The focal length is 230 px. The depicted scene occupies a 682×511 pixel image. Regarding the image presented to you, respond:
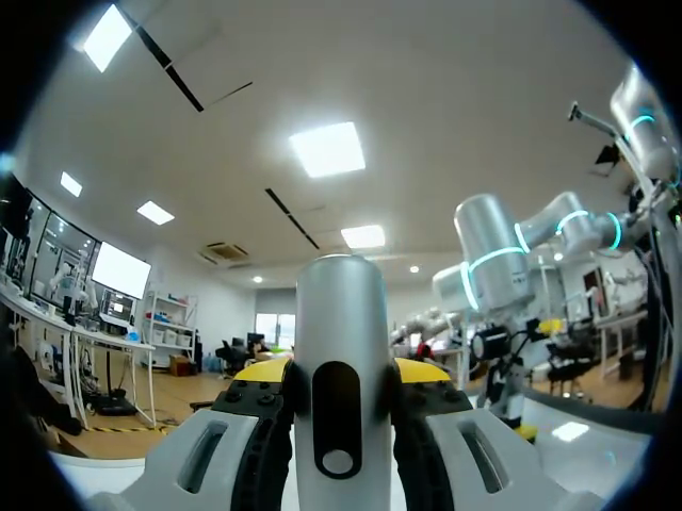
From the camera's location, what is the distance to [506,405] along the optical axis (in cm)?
18.2

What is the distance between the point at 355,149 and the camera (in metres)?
1.907

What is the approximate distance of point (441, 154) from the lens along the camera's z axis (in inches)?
77.72

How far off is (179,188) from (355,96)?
2.428 metres

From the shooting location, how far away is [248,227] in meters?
3.274

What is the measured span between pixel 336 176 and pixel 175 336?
13.692 feet

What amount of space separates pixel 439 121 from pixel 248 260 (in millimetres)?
4210

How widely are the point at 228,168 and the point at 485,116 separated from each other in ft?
8.740

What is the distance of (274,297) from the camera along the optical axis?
5759 mm

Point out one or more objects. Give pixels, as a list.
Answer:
- probe (339, 319)

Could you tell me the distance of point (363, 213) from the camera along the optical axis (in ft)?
9.942

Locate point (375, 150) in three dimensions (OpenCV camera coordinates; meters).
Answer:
(0.286, -1.107, 2.007)

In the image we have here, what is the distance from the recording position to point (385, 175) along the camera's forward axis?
232.4 centimetres

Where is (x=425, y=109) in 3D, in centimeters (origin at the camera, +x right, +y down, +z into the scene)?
(67.0, -130.7, 149.7)

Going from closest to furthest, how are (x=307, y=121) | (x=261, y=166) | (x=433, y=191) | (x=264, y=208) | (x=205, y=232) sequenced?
(x=307, y=121) < (x=261, y=166) < (x=433, y=191) < (x=264, y=208) < (x=205, y=232)

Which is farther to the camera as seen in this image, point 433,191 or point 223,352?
point 223,352

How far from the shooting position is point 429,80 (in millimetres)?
1225

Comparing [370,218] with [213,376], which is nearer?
[370,218]
